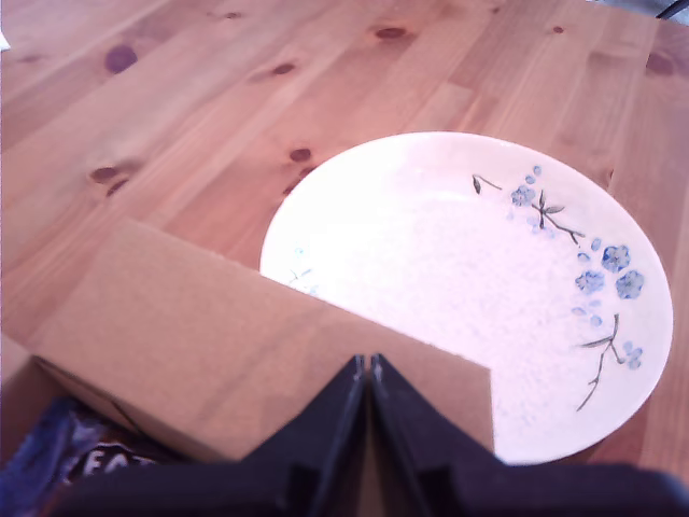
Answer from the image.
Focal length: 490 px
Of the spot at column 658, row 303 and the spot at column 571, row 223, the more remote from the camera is the spot at column 571, row 223.
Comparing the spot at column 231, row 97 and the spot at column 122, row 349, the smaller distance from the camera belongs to the spot at column 122, row 349.
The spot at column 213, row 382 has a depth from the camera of 5.4 inches.
